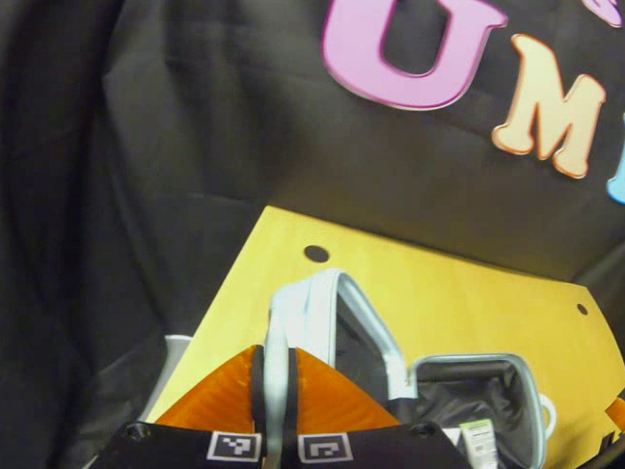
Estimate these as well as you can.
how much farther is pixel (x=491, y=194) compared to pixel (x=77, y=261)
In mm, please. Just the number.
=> 78
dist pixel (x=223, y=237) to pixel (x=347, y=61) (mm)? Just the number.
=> 527
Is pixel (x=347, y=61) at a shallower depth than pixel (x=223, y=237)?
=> yep
